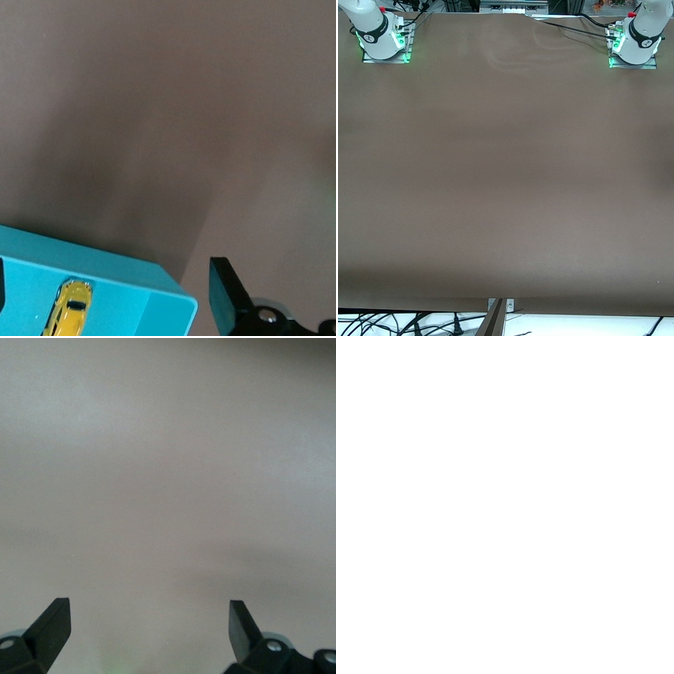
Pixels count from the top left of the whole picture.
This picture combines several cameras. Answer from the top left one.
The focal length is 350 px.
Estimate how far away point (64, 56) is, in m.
0.440
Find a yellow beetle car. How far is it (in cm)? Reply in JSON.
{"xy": [68, 313], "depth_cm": 44.3}
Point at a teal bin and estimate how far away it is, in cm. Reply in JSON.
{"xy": [64, 246], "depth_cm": 44.8}
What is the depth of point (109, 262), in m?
0.444
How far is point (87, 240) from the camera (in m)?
0.482
